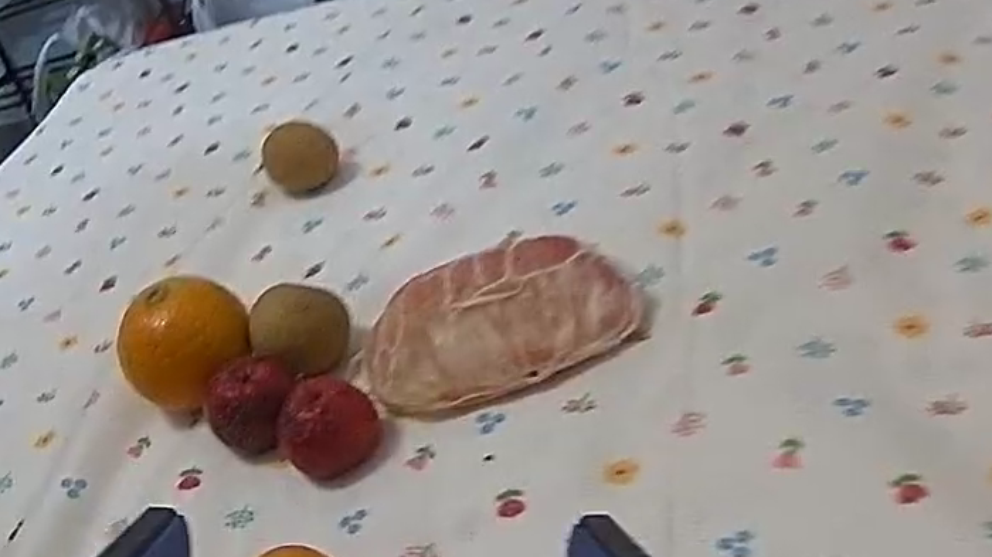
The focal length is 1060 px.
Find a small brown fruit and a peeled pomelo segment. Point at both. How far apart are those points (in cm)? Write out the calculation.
Small brown fruit: pixel (302, 325), depth ≈ 28.3 cm
Peeled pomelo segment: pixel (483, 325), depth ≈ 26.3 cm
Difference in the image plane ≈ 4.7 cm
Depth difference = 28.3 - 26.3 = 2.0 cm
Straight-line distance = √(difference in the image plane² + depth difference²) = √(4.7² + 2.0²) = 5.1 cm
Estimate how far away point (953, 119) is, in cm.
28.5
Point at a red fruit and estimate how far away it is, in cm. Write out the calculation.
Pixel: (333, 428)
Edges: (290, 391), (362, 463)
Size in the image = √((362 - 290)² + (463 - 391)²) = 102 px
Real size ≈ 2.5 cm
Distance from the camera = focal length × real size / size in the image = 1060 × 2.5 / 102 = 26.0 cm
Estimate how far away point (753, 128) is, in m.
0.319
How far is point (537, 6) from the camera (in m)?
0.444
